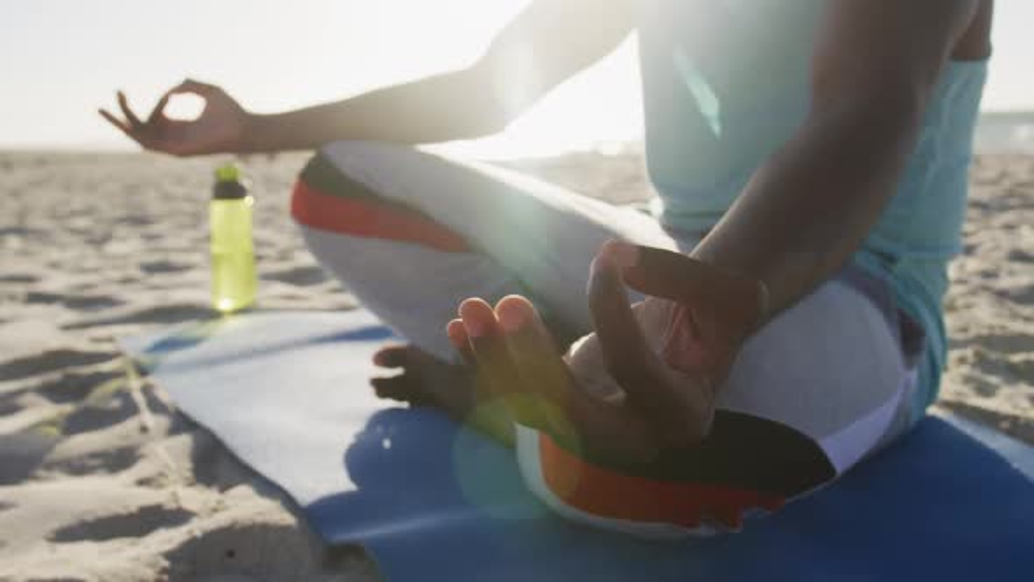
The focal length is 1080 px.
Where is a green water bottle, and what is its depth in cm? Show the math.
Position in the image: (232, 242)
Edges: (228, 163), (233, 311)
Span in pixels = √((233 - 228)² + (311 - 163)²) = 148 px
Physical span ≈ 22.5 cm
Depth = focal length × physical span / span in pixels = 1080 × 22.5 / 148 = 164.2 cm
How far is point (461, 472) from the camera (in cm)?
95.4
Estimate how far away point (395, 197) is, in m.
1.016
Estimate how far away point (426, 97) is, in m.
1.067
